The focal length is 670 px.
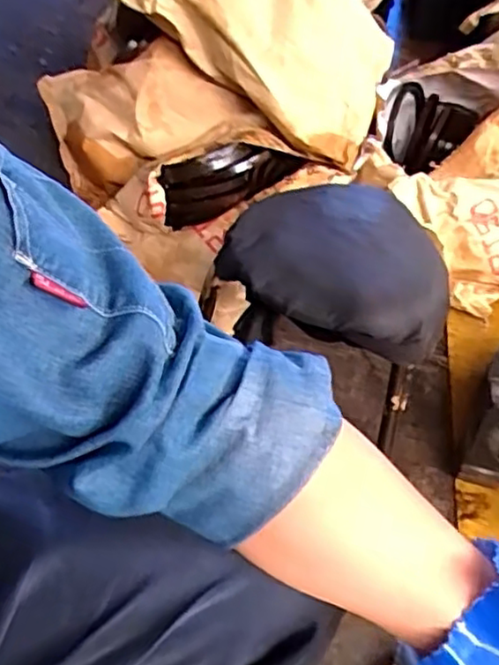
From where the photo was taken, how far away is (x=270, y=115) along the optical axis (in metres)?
1.219

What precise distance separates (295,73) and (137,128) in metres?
0.315

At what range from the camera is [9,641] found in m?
0.428

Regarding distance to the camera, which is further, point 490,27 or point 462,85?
point 490,27

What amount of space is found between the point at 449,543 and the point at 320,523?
7.4 centimetres

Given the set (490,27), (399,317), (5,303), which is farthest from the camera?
(490,27)

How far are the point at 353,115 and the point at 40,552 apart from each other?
1058 mm

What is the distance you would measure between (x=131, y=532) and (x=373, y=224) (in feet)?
2.035

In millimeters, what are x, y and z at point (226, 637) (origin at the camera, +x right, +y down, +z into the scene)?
(-13, 177, 396)

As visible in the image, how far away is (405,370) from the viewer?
864 millimetres

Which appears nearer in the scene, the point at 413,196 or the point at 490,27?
the point at 413,196

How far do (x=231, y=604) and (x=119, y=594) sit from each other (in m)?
0.069

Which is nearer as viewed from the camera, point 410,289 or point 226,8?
point 410,289

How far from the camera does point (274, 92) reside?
119.9 cm

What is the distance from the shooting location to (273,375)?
347 millimetres

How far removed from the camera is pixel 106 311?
0.955 ft

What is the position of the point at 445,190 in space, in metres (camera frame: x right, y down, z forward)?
(0.349, -0.253, 1.171)

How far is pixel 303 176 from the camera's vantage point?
1198 mm

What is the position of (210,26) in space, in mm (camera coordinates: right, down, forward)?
(-67, -524, 1133)

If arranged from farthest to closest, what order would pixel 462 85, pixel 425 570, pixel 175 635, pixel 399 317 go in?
pixel 462 85, pixel 399 317, pixel 175 635, pixel 425 570

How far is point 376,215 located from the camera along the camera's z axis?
3.026 feet

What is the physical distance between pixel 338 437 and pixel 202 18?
99.1 centimetres

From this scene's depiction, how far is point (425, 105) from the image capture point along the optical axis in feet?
5.035
